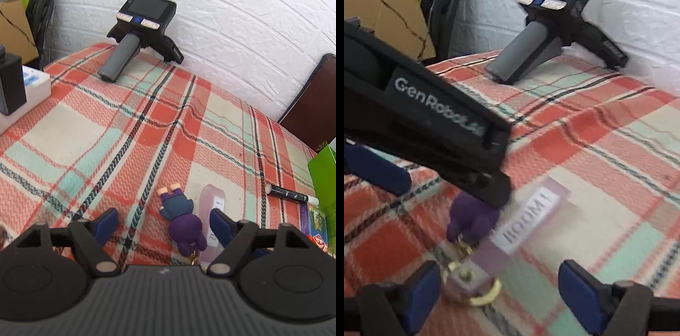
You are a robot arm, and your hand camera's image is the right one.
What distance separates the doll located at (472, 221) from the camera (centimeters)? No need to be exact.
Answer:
18 cm.
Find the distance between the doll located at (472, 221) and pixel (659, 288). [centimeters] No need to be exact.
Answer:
11 cm.
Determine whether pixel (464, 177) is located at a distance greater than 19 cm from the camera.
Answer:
No.
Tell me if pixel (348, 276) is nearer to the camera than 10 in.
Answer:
Yes.
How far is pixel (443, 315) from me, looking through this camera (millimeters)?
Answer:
154 mm.
